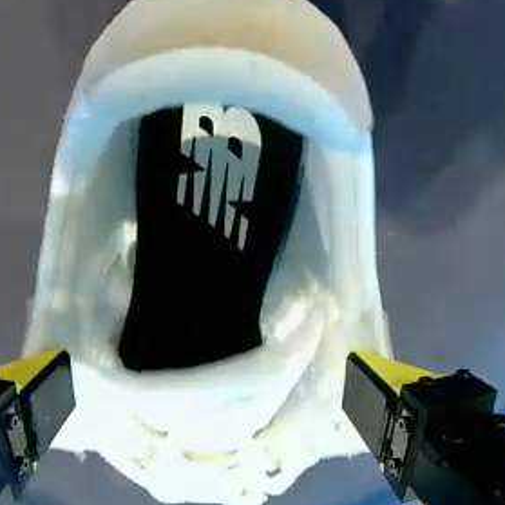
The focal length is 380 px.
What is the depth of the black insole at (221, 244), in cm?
14.3
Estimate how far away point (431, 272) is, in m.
0.21
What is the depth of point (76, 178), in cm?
9.7
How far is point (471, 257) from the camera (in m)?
0.21
